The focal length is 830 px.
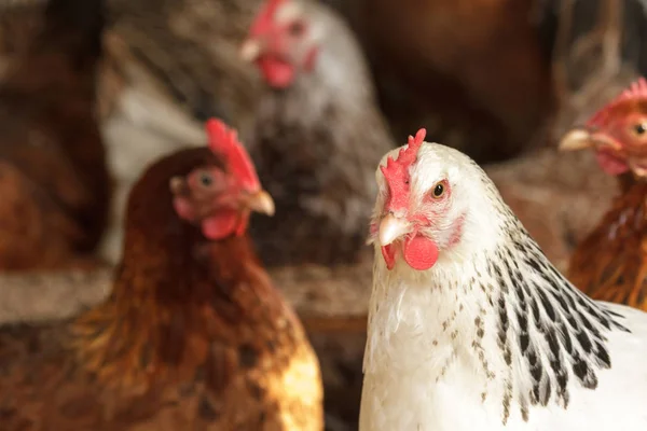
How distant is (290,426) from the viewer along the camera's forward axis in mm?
1397

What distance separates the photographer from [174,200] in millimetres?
1382

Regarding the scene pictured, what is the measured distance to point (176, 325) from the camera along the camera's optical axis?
1.40m

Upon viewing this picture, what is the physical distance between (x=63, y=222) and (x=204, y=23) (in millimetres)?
796

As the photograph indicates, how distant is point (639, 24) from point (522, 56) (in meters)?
0.57

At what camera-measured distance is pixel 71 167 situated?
2863 mm

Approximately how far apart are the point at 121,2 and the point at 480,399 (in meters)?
2.26

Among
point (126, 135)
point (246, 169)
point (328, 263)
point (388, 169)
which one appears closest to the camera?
point (388, 169)

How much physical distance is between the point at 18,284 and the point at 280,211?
2.24ft

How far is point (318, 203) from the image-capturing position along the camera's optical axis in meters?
2.19

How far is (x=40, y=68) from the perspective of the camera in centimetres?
303

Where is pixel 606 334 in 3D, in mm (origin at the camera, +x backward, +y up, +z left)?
(-984, -141, -334)

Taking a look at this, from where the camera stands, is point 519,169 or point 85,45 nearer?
point 519,169

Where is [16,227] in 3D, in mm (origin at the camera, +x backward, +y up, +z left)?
(-2471, -37, 908)

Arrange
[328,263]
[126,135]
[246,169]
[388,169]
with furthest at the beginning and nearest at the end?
[126,135], [328,263], [246,169], [388,169]

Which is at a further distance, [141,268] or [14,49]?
[14,49]

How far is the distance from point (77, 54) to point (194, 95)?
65 cm

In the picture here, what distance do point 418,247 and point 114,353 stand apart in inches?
28.6

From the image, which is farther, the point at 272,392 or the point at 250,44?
the point at 250,44

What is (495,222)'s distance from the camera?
0.93 metres

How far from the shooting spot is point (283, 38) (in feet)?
7.53

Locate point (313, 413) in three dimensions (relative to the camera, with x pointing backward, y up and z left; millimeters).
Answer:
(-1448, -343, 18)

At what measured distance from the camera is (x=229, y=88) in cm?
277
